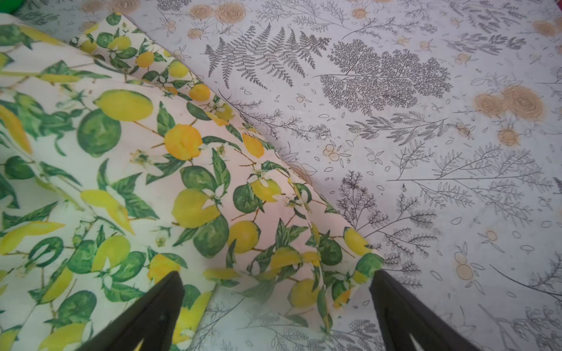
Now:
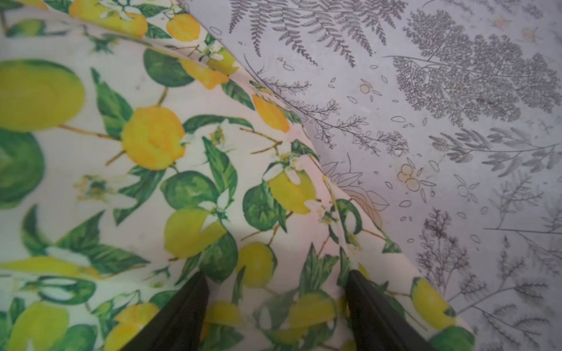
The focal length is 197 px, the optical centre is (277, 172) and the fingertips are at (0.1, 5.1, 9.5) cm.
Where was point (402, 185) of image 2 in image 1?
[326, 157]
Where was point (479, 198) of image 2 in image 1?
[383, 161]
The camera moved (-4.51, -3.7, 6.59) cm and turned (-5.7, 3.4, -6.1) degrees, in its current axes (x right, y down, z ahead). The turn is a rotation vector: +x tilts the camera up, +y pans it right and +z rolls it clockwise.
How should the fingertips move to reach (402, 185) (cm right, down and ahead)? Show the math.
Same point in image 1: (326, 157)
Lens distortion: small
With the camera's turn undone = (326, 157) rotated by (5.7, -3.4, 6.1) degrees = (317, 142)
Parallax in x = 317 - 402 = -85 px
Pixels from centre = 317 - 277 = 40 px
Depth = (focal length × move right - pixels from centre × move ahead) / parallax = (197 × (-4.51) - 40 × 6.59) / (-85) = (-888.47 - 263.6) / (-85) = -1152.07 / (-85) = 13.6 cm
Right of the camera = (x - centre x) × depth / focal length = (402 - 277) × 13.6 / 197 = 8.6 cm
Down from the camera = (y - centre y) × depth / focal length = (185 - 172) × 13.6 / 197 = 0.9 cm
From the fingertips = (right, down, depth) - fingertips = (8.6, 0.9, 13.6) - (0.1, 5.1, 9.5) = (8.5, -4.2, 4.1) cm
Would the fingertips close on that exact spot? no
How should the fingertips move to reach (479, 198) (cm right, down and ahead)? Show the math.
Same point in image 1: (383, 161)
Lens distortion: small
With the camera's turn undone = (383, 161) rotated by (5.7, -3.4, 6.1) degrees = (371, 152)
Parallax in x = 371 - 479 = -108 px
Pixels from centre = 371 - 277 = 94 px
Depth = (focal length × move right - pixels from centre × move ahead) / parallax = (197 × (-4.51) - 94 × 6.59) / (-108) = (-888.47 - 619.46) / (-108) = -1507.93 / (-108) = 14.0 cm
Right of the camera ≈ 14.4 cm
Down from the camera ≈ 1.7 cm
From the fingertips = (right, down, depth) - fingertips = (14.4, 1.7, 14.0) - (0.1, 5.1, 9.5) = (14.3, -3.4, 4.5) cm
Would the fingertips close on that exact spot? no
